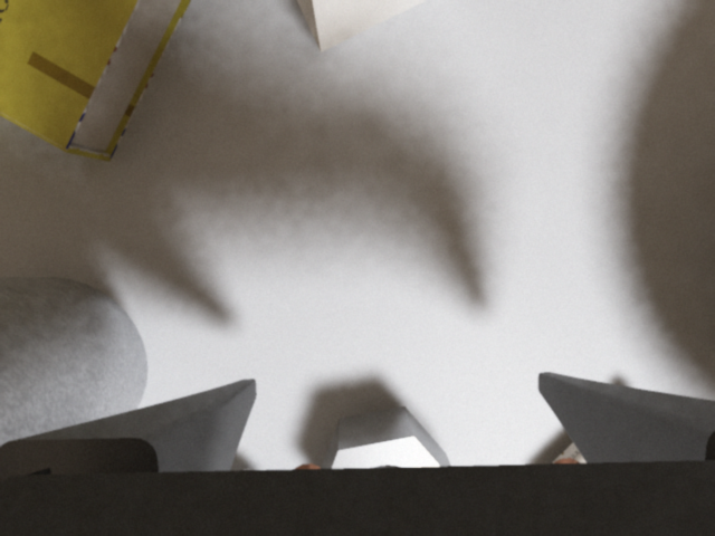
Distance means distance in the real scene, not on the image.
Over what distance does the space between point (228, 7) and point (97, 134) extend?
0.175 ft

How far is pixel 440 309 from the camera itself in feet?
0.467

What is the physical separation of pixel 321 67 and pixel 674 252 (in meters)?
0.127

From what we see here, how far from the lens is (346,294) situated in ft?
0.462

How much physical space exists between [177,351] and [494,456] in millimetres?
112

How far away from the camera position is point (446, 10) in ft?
0.429

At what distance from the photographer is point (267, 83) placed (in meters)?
0.132

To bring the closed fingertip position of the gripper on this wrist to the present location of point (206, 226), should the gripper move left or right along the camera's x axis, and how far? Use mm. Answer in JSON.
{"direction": "left", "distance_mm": 59}

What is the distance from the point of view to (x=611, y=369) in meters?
0.146

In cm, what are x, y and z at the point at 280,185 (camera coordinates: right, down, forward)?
(-2.4, -2.6, 13.6)

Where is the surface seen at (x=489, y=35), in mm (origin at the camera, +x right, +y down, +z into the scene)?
(40, -70, 132)

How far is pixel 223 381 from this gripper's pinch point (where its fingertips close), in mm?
60

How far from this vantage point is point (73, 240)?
0.449ft

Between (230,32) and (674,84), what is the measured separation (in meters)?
0.137

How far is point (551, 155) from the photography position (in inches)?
5.39

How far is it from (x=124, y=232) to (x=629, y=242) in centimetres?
16.1

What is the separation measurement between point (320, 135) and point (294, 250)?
0.120ft

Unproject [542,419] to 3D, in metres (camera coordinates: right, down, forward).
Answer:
(0.063, 0.051, 0.148)

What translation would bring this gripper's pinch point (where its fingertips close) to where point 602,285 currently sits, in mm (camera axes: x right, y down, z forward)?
(69, -27, 22)

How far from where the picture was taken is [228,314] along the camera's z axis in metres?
0.141

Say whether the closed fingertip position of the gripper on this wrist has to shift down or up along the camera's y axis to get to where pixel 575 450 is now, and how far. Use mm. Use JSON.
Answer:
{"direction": "down", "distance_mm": 27}

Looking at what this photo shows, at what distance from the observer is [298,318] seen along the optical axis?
5.57 inches
